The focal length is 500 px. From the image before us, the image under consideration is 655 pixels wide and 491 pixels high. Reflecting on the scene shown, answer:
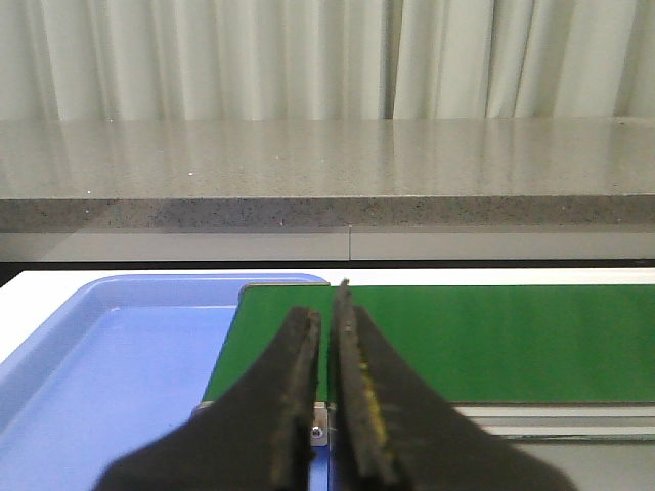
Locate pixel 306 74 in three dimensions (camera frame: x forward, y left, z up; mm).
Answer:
(1123, 49, 332)

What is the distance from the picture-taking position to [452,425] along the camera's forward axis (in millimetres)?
66

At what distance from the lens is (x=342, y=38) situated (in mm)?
1112

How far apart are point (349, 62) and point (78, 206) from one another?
28.00 inches

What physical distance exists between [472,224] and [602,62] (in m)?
0.744

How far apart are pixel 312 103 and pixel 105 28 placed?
0.479 metres

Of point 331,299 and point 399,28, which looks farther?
point 399,28

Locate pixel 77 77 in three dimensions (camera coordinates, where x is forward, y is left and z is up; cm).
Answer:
(114.3, 56.7, 32.9)

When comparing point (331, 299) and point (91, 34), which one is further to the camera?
point (91, 34)

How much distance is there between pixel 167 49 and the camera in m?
1.129

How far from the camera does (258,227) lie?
61.6 cm

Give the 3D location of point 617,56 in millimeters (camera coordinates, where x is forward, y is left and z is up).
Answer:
(1087, -621, 357)

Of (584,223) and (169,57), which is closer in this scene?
(584,223)

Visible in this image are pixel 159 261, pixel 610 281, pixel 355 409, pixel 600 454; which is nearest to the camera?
pixel 355 409

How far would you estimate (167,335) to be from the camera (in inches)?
19.10

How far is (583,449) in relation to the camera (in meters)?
0.308

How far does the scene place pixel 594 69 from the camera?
112.0cm

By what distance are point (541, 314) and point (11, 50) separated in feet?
3.964

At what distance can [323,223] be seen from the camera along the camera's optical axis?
0.612 metres

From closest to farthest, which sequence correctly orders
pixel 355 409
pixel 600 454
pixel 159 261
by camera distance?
1. pixel 355 409
2. pixel 600 454
3. pixel 159 261

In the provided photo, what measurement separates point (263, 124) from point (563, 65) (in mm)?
688

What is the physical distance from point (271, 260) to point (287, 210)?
0.242 feet

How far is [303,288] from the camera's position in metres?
0.436
